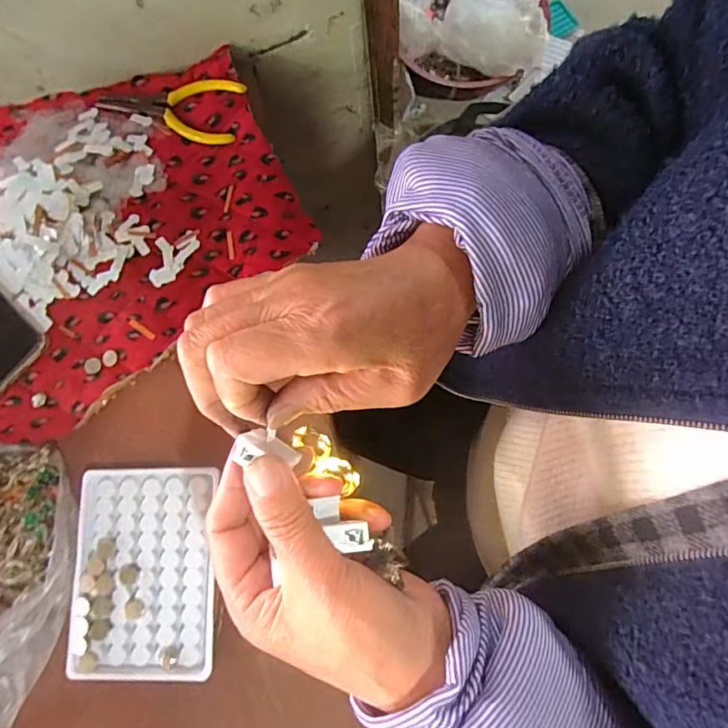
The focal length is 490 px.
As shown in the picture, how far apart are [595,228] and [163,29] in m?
0.364

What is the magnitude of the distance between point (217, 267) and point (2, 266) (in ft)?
0.553

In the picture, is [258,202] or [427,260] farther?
[258,202]

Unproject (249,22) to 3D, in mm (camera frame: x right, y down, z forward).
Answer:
(-94, -279, 400)

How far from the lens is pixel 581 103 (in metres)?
0.272

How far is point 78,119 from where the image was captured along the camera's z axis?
0.408 metres

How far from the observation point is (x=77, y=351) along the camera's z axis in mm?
366

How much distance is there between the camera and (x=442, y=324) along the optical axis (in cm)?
23.0

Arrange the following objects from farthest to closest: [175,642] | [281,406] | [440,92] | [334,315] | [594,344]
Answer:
[440,92], [175,642], [594,344], [281,406], [334,315]

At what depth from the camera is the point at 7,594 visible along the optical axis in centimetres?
33.9

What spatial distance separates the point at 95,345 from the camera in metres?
0.367

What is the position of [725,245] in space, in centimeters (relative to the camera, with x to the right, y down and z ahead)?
(14.2, -4.7, 19.2)

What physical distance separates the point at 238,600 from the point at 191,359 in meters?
0.112

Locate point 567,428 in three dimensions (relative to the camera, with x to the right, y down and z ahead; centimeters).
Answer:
(12.4, 3.9, 29.8)

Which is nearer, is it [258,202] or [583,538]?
[583,538]

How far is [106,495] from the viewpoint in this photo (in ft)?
1.109

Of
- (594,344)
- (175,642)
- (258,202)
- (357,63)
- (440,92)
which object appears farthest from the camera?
(440,92)

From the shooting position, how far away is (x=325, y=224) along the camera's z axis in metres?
0.717

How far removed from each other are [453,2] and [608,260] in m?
1.256

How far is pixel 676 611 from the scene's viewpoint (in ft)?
0.656

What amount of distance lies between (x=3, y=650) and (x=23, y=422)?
0.146 metres

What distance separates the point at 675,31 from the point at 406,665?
33.9 centimetres

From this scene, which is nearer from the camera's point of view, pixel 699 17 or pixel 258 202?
pixel 699 17
